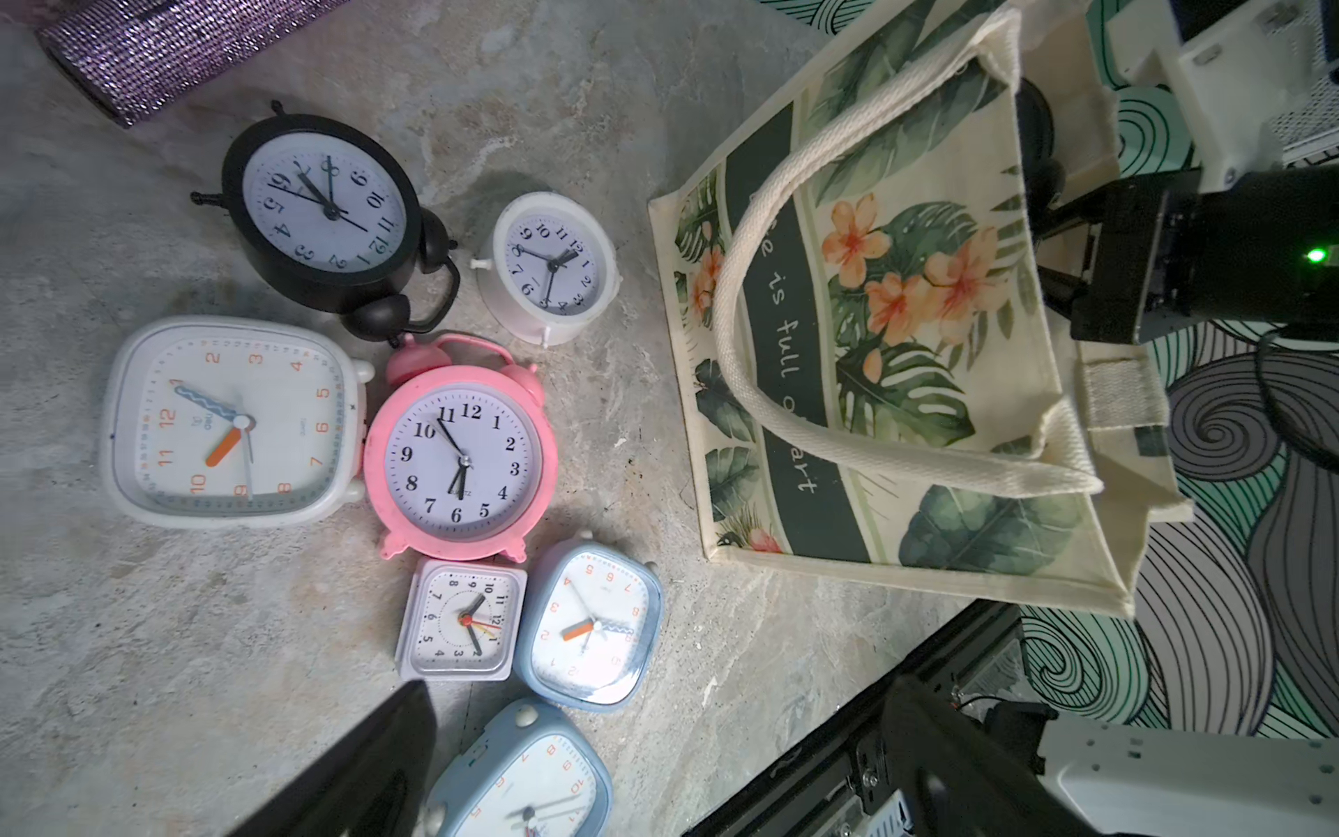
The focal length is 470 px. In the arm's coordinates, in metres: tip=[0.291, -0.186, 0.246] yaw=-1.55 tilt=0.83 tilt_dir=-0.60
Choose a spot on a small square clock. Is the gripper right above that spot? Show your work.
Small square clock: at (461, 619)
Spot straight below the gripper: (463, 576)
Error right in the picture ≈ 0.000 m
Error up in the picture ≈ -0.023 m
Picture right, in the arm's axes = (cos(yaw), sin(yaw)) = (cos(-1.55), sin(-1.55)) = (0.021, -1.000)
Picture up, in the arm's axes = (-sin(yaw), cos(yaw)) = (1.000, 0.021)
Move = error right * picture right + error up * picture up = 0.000 * (0.021, -1.000) + (-0.023) * (1.000, 0.021) = (-0.023, 0.000) m
New position = tip + move = (0.291, -0.186) + (-0.023, 0.000) = (0.268, -0.186) m
Length of the move = sqrt((-0.023)^2 + 0.000^2) = 0.023 m
Lined up (within 0.02 m)? 0.023 >= 0.02, so no
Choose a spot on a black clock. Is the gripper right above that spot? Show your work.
Black clock: at (326, 210)
Spot straight below the gripper: (463, 576)
Error right in the picture ≈ -0.083 m
Error up in the picture ≈ 0.186 m
Picture right, in the arm's axes = (cos(yaw), sin(yaw)) = (cos(-1.55), sin(-1.55)) = (0.021, -1.000)
Picture up, in the arm's axes = (-sin(yaw), cos(yaw)) = (1.000, 0.021)
Move = error right * picture right + error up * picture up = -0.083 * (0.021, -1.000) + 0.186 * (1.000, 0.021) = (0.184, 0.087) m
New position = tip + move = (0.291, -0.186) + (0.184, 0.087) = (0.475, -0.099) m
Length of the move = sqrt(0.184^2 + 0.087^2) = 0.204 m
Lined up (within 0.02 m)? 0.204 >= 0.02, so no
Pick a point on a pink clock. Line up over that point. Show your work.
Pink clock: at (461, 457)
Spot straight below the gripper: (463, 576)
Error right in the picture ≈ -0.008 m
Error up in the picture ≈ 0.064 m
Picture right, in the arm's axes = (cos(yaw), sin(yaw)) = (cos(-1.55), sin(-1.55)) = (0.021, -1.000)
Picture up, in the arm's axes = (-sin(yaw), cos(yaw)) = (1.000, 0.021)
Move = error right * picture right + error up * picture up = -0.008 * (0.021, -1.000) + 0.064 * (1.000, 0.021) = (0.064, 0.009) m
New position = tip + move = (0.291, -0.186) + (0.064, 0.009) = (0.355, -0.177) m
Length of the move = sqrt(0.064^2 + 0.009^2) = 0.065 m
Lined up already (within 0.02 m)? 0.065 >= 0.02, so no
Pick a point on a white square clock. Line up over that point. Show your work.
White square clock: at (225, 420)
Spot straight below the gripper: (463, 576)
Error right in the picture ≈ -0.112 m
Error up in the picture ≈ 0.075 m
Picture right, in the arm's axes = (cos(yaw), sin(yaw)) = (cos(-1.55), sin(-1.55)) = (0.021, -1.000)
Picture up, in the arm's axes = (-sin(yaw), cos(yaw)) = (1.000, 0.021)
Move = error right * picture right + error up * picture up = -0.112 * (0.021, -1.000) + 0.075 * (1.000, 0.021) = (0.073, 0.114) m
New position = tip + move = (0.291, -0.186) + (0.073, 0.114) = (0.364, -0.072) m
Length of the move = sqrt(0.073^2 + 0.114^2) = 0.135 m
Lined up already (within 0.02 m)? 0.135 >= 0.02, so no
